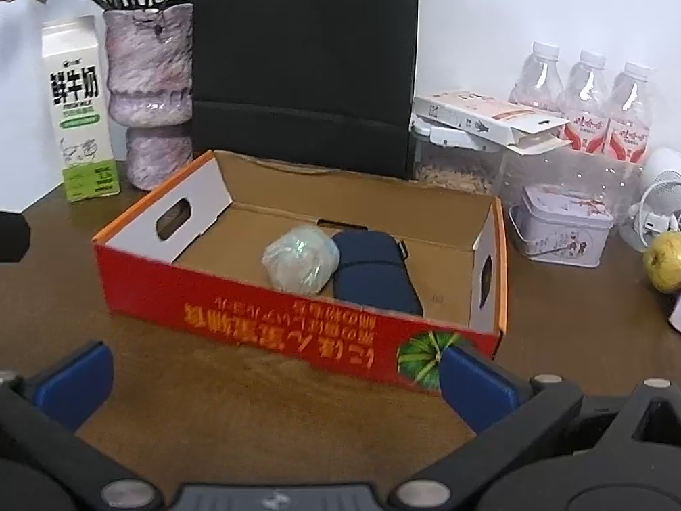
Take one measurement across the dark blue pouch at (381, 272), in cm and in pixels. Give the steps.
True size ≈ 6.5 cm
Endpoints: (334, 273), (407, 272)
Size in the image = √((407 − 334)² + (273 − 272)²) = 73 px
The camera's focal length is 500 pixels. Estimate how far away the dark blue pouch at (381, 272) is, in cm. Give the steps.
Depth = focal length × true size / size in the image = 500 × 6.5 / 73 = 44.5 cm
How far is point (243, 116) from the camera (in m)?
0.560
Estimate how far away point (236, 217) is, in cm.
57.8
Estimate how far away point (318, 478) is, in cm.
28.8
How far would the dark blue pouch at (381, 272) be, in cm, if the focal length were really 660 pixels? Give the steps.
Depth = focal length × true size / size in the image = 660 × 6.5 / 73 = 58.8 cm
